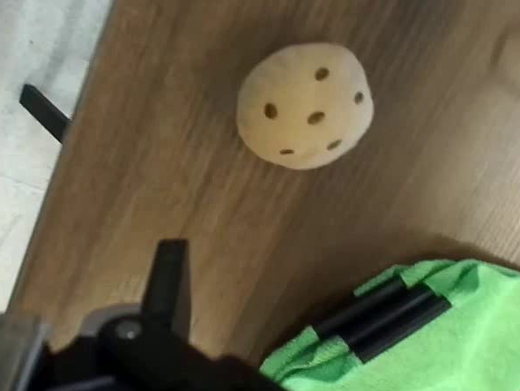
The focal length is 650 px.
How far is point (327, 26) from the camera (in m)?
0.271
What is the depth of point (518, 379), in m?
0.345
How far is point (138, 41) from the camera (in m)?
0.262
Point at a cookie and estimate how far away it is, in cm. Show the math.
Pixel: (305, 106)
Edges: (235, 123), (370, 90)
Size in pixels = sqrt((370 - 235)**2 + (123 - 90)**2) = 139 px
True size ~ 5.8 cm
Depth = focal length * true size / size in pixels = 650 * 5.8 / 139 = 27.1 cm
